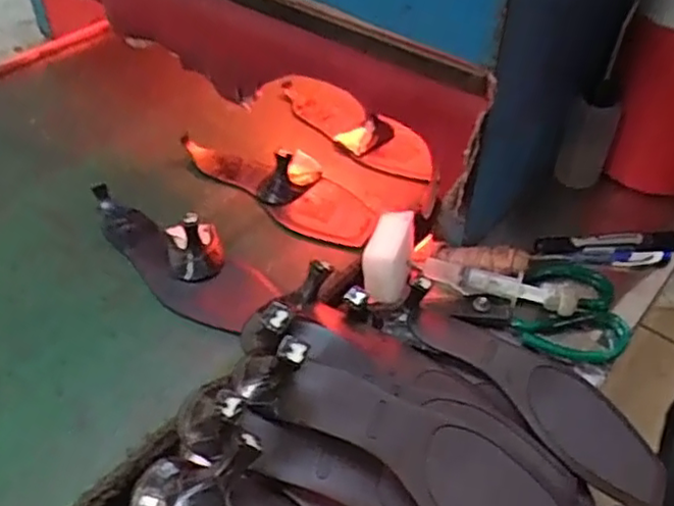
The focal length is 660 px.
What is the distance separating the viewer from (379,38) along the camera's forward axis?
0.527 meters

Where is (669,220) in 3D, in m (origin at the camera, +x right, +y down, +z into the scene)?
(0.365, -0.035, 0.718)

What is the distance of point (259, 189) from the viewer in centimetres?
69.1

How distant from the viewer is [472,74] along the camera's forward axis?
499 mm

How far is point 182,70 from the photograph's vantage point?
750mm

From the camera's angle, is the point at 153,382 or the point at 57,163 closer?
the point at 153,382

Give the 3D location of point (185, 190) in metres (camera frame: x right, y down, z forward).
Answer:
(-0.163, -0.068, 0.720)

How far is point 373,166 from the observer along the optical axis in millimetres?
737

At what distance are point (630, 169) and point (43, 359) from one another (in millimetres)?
573

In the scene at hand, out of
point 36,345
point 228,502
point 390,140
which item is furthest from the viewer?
point 390,140

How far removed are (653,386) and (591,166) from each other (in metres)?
0.934

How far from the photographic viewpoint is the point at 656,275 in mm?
621

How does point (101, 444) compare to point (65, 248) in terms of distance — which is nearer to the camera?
point (101, 444)

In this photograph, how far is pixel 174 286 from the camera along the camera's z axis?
0.602 meters

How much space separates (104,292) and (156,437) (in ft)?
0.529

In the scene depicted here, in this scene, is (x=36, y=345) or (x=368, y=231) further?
(x=368, y=231)

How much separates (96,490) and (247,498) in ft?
0.491

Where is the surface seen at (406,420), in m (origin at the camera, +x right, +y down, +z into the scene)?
(0.044, 0.107, 0.423)

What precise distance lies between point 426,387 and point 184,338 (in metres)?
0.222

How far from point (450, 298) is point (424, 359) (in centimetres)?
9.9

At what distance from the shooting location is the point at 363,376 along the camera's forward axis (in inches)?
17.23

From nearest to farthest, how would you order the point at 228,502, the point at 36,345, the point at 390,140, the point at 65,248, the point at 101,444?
the point at 228,502, the point at 101,444, the point at 36,345, the point at 65,248, the point at 390,140

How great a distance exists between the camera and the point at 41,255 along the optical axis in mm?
651
